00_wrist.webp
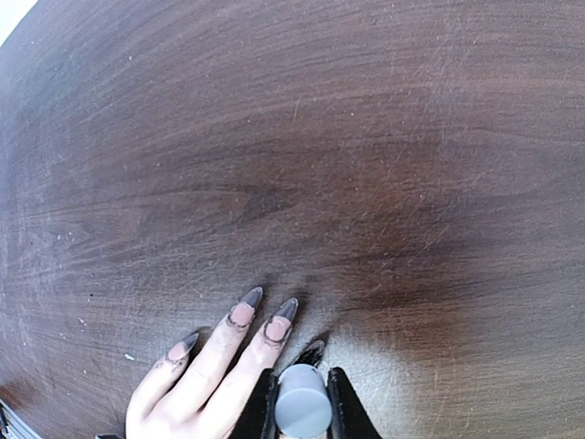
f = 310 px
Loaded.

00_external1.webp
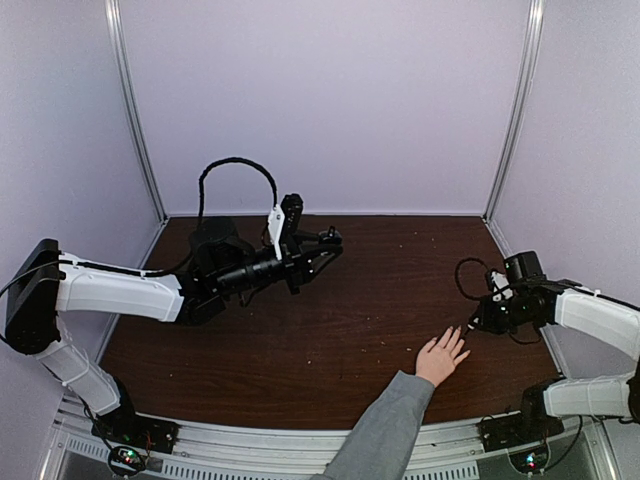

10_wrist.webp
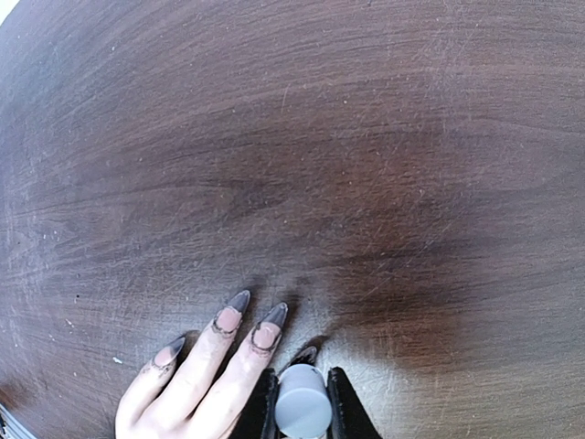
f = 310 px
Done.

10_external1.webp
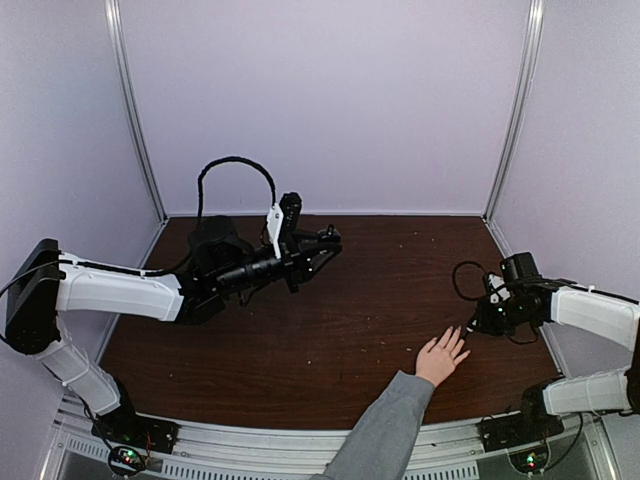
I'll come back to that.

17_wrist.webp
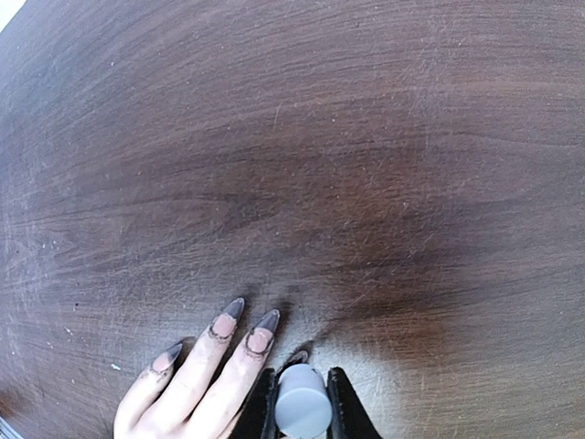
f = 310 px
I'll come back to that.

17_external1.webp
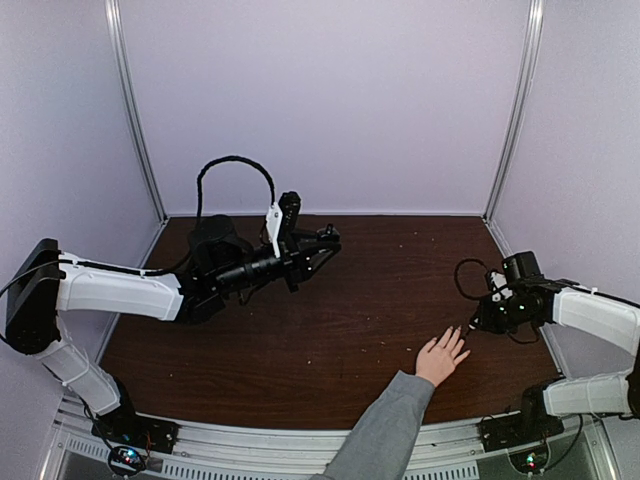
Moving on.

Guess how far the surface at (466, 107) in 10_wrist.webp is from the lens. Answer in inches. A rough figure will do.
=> Approx. 4 inches
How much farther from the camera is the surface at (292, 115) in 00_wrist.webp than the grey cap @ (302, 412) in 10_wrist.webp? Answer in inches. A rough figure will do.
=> 3 inches
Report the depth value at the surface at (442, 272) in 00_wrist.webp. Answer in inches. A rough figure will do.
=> Approx. 5 inches
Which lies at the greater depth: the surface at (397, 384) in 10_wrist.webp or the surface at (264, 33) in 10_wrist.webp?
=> The surface at (264, 33) in 10_wrist.webp
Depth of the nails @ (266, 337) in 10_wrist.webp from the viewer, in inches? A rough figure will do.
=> Approx. 5 inches
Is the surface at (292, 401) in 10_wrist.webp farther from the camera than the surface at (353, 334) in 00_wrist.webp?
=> No
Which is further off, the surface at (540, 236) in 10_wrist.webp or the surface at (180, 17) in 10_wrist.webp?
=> The surface at (180, 17) in 10_wrist.webp
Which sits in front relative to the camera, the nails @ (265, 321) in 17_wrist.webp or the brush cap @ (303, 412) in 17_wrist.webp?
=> The brush cap
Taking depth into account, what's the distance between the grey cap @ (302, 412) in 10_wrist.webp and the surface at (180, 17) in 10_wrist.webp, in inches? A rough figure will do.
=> Approx. 8 inches
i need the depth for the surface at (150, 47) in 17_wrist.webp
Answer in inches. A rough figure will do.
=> Approx. 7 inches
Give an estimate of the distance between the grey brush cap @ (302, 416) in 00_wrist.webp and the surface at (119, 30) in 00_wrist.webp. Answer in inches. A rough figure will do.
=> Approx. 12 inches
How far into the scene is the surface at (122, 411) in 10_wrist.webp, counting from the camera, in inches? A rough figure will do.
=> Approx. 6 inches
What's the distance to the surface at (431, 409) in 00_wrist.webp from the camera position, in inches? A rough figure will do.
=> Approx. 5 inches
